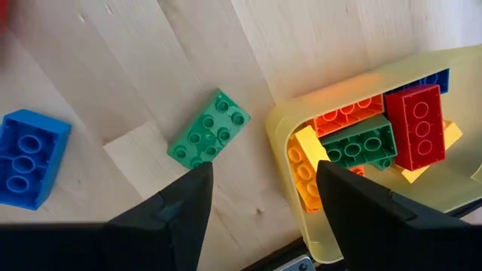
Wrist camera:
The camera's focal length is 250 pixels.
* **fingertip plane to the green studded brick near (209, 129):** 80 mm
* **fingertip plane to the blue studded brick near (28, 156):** 53 mm
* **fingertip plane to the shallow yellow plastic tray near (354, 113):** 110 mm
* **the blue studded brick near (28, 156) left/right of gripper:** left
